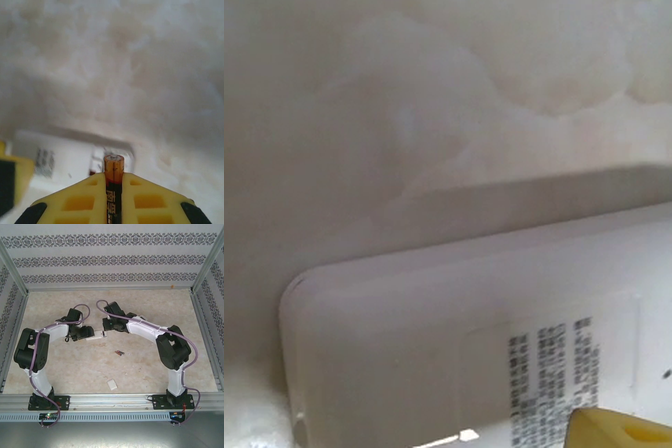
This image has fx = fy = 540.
approach-axis distance from fingertips to the white remote control near (493,355):
0.008 m
the white remote control near (493,355) left-right offset from the gripper axis:
right by 0.020 m
